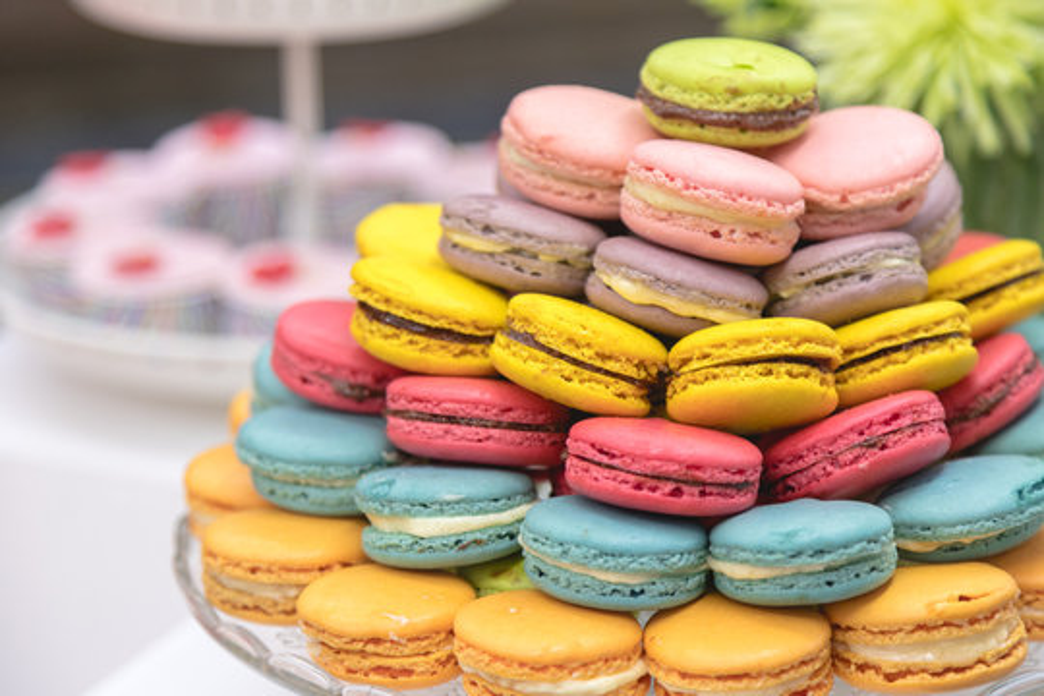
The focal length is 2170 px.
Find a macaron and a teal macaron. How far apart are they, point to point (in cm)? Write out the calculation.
Macaron: pixel (613, 555), depth ≈ 52.1 cm
Teal macaron: pixel (803, 551), depth ≈ 51.3 cm
Difference across the image ≈ 4.4 cm
Depth difference = 52.1 - 51.3 = 0.8 cm
Total distance = √(difference across the image² + depth difference²) = √(4.4² + 0.8²) = 4.5 cm
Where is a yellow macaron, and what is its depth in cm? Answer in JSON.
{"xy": [579, 356], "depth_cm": 53.7}
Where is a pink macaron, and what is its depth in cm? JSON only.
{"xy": [662, 466], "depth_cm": 52.0}
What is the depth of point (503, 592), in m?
0.549
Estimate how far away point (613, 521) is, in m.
0.529
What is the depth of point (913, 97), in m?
0.669
